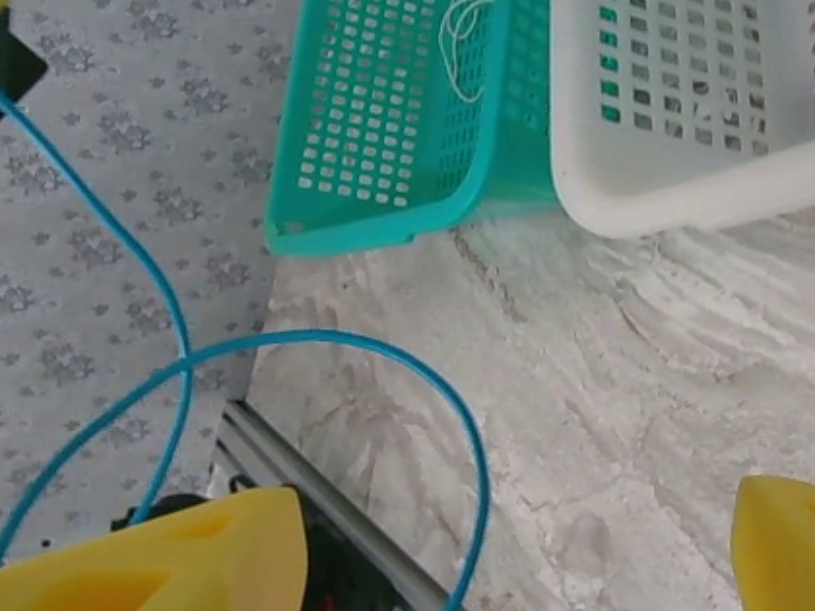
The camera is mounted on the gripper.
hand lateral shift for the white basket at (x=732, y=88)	right by 8.9 cm
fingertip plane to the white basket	22.9 cm
